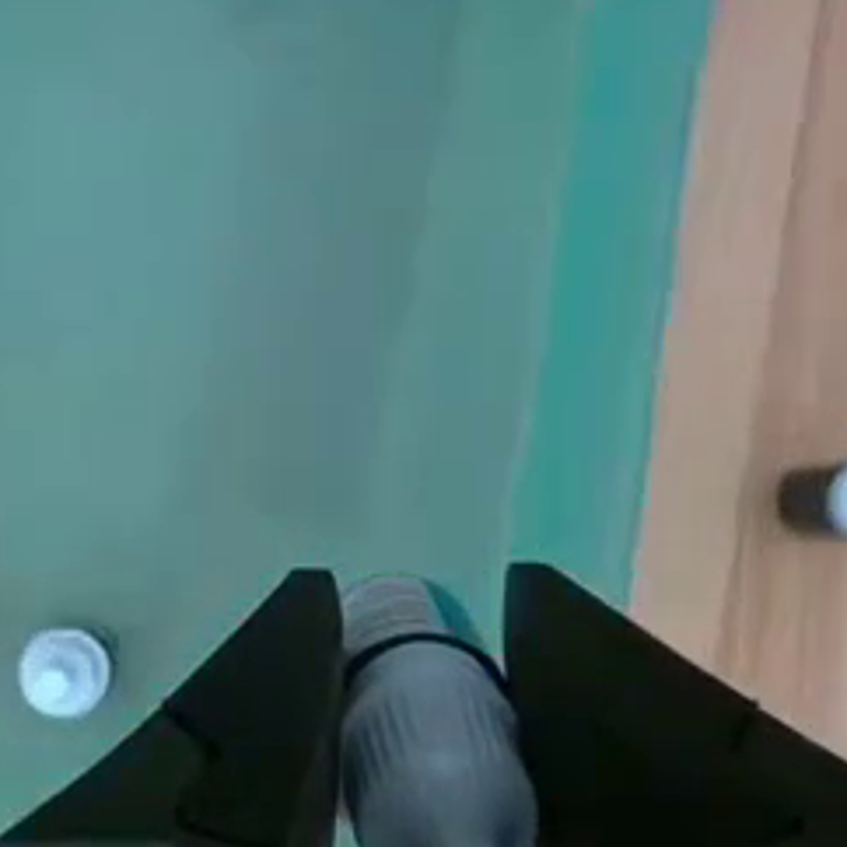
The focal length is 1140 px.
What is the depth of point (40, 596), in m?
0.258
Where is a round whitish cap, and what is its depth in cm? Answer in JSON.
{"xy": [61, 659], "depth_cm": 22.1}
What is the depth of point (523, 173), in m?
0.282
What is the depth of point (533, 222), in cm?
28.1
